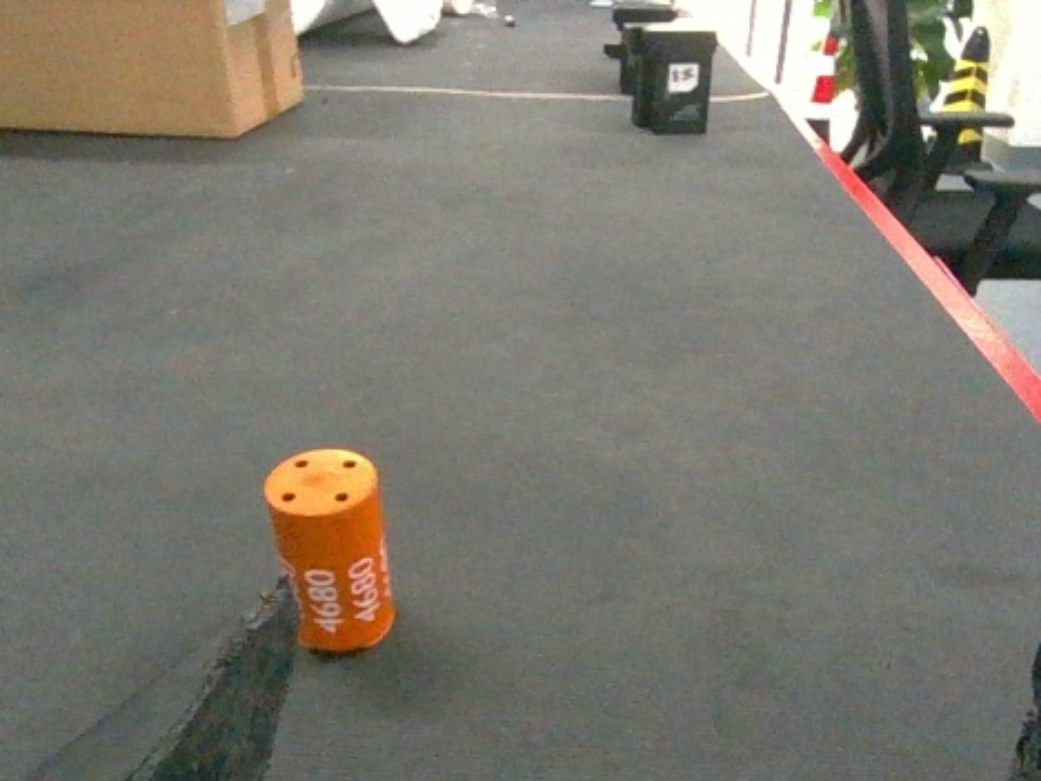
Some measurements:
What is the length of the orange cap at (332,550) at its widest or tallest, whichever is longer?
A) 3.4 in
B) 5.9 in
A) 3.4 in

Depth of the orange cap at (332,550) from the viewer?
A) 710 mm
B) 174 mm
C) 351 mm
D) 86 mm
C) 351 mm

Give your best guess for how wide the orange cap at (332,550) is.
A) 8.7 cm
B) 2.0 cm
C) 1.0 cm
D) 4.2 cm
D) 4.2 cm

